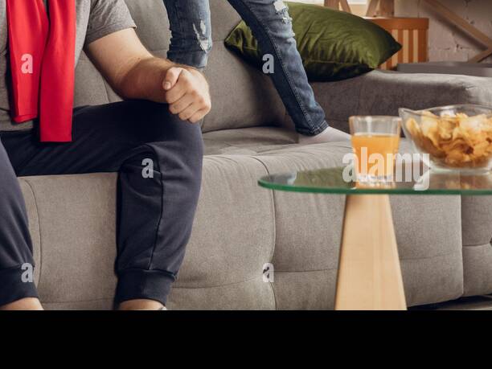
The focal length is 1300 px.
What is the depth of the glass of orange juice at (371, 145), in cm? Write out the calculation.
Edge pixels: (374, 115), (374, 184)
Actual size ≈ 10.1 cm
Apparent size = 184 - 115 = 69 px
Depth = focal length * actual size / apparent size = 1300 * 10.1 / 69 = 190.3 cm
